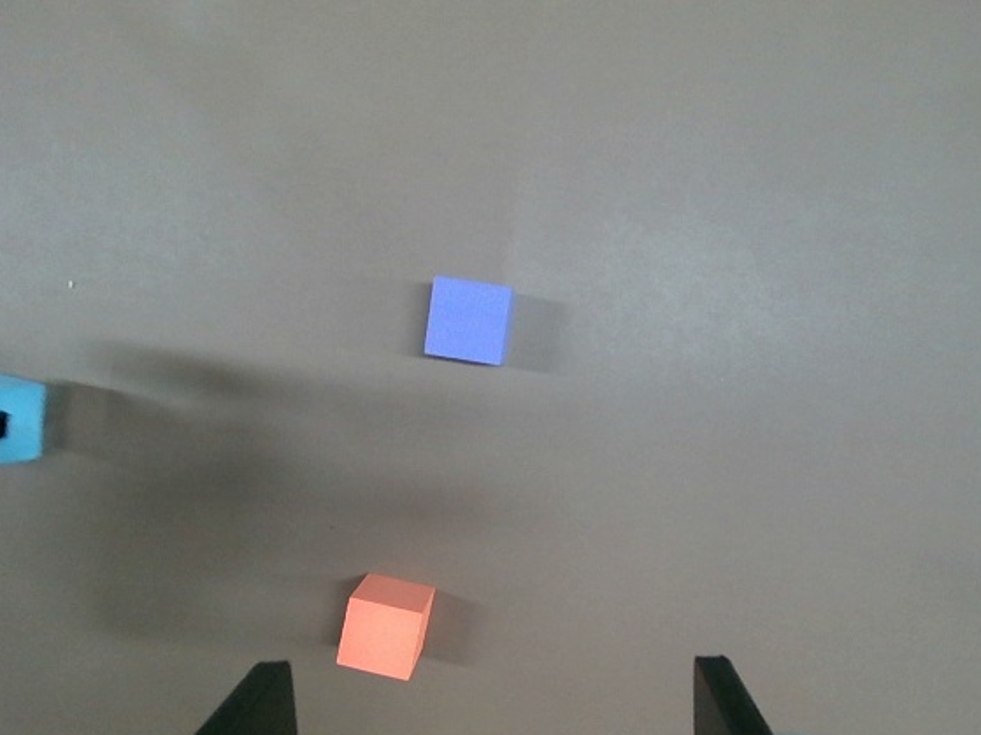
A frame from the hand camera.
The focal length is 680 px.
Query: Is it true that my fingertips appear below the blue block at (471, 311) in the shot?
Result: Yes.
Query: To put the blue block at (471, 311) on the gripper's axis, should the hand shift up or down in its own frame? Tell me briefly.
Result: It's up.
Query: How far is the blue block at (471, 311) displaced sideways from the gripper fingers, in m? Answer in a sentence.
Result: In the left-right direction, the blue block at (471, 311) is displaced from the claw by 0.038 m to the left.
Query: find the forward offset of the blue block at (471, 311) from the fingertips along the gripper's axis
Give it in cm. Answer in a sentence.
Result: The along-axis distance from the fingertips to the blue block at (471, 311) works out to 36.9 cm.
